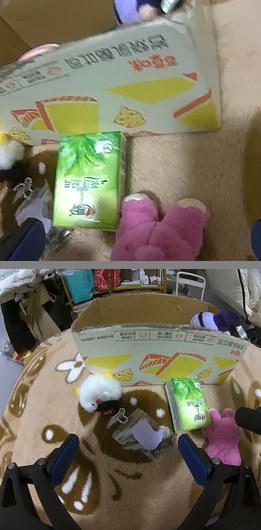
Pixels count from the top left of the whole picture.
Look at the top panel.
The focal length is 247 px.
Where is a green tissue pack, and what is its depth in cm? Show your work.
Pixel: (90, 179)
Edge pixels: (86, 228), (93, 133)
Apparent size = sqrt((93 - 86)^2 + (228 - 133)^2) = 95 px
True size: about 7.2 cm
Distance from the camera = focal length * true size / apparent size = 247 * 7.2 / 95 = 18.7 cm
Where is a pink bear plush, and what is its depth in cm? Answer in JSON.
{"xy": [153, 260], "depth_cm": 12.9}
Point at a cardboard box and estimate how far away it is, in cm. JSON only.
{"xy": [109, 83], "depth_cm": 14.3}
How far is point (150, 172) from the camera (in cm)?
19.5
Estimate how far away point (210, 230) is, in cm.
16.2
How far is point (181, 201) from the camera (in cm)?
16.2
